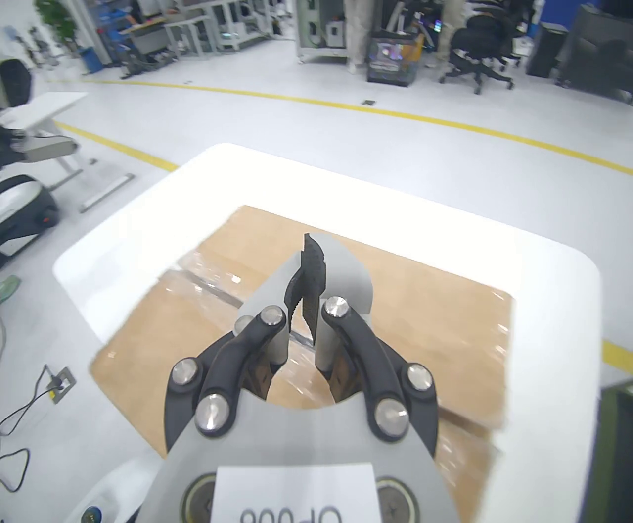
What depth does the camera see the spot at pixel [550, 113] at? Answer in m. 1.71
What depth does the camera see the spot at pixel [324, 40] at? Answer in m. 2.73
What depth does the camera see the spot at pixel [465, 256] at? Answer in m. 0.41
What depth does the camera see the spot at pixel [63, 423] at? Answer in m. 0.85
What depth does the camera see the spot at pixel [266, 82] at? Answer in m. 2.75
